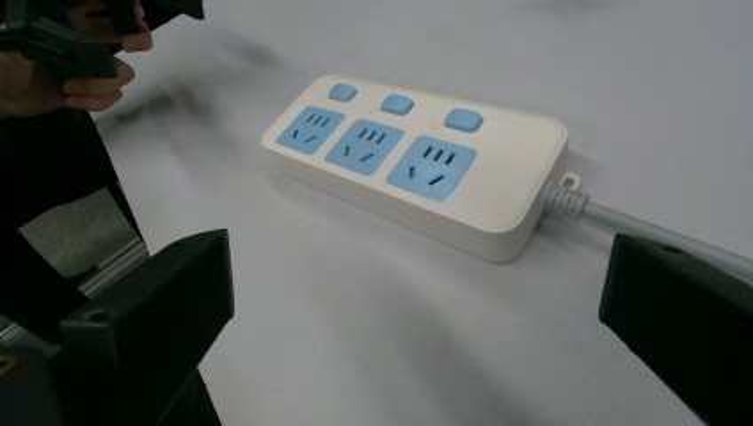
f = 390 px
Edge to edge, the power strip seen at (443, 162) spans 74 mm.
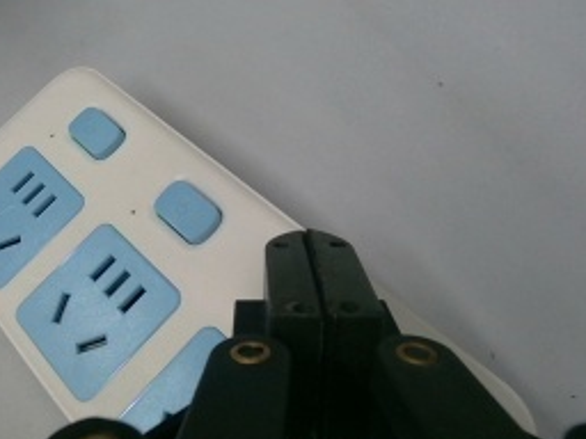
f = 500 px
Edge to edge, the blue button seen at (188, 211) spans 11 mm.
